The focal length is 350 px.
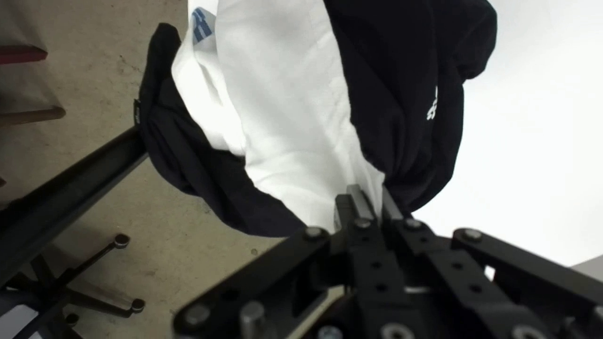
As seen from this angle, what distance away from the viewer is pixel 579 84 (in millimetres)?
486

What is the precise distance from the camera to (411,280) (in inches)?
4.52

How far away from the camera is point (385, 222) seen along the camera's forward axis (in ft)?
0.460

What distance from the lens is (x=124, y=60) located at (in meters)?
1.214

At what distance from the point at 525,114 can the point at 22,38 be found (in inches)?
59.06

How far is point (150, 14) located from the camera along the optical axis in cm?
114.9

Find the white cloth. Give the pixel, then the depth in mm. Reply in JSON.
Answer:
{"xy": [288, 94], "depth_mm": 185}

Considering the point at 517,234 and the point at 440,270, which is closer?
the point at 440,270

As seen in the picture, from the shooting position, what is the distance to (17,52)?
3.785ft

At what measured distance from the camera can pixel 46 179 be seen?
1442 mm

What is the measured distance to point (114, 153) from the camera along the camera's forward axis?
256mm

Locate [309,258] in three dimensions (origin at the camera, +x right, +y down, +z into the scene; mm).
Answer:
(2, 28, 109)

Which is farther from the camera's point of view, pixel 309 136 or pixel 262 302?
pixel 309 136

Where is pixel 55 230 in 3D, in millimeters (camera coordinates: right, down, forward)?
(-138, 34, 193)

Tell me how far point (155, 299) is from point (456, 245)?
187.1 centimetres

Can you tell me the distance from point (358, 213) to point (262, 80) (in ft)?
0.303

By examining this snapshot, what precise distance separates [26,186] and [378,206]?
1777 mm

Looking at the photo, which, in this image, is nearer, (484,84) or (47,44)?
(484,84)
